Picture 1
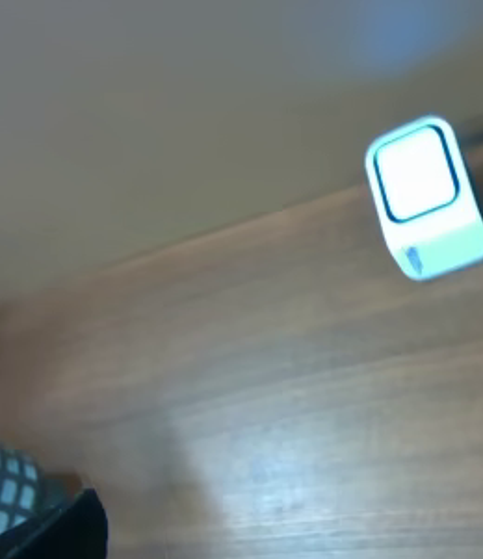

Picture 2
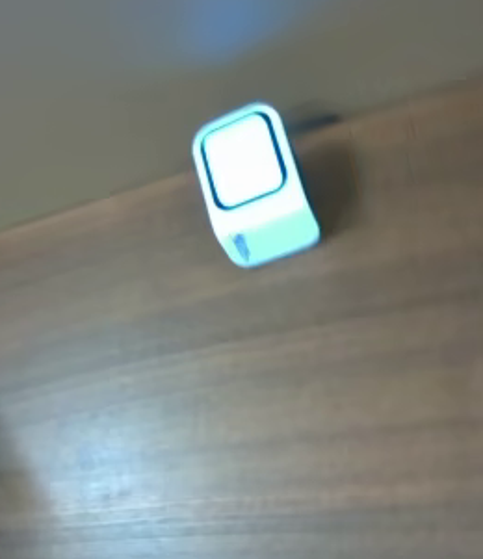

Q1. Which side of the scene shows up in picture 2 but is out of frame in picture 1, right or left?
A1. Right

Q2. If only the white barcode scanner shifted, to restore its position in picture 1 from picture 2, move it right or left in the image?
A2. Right

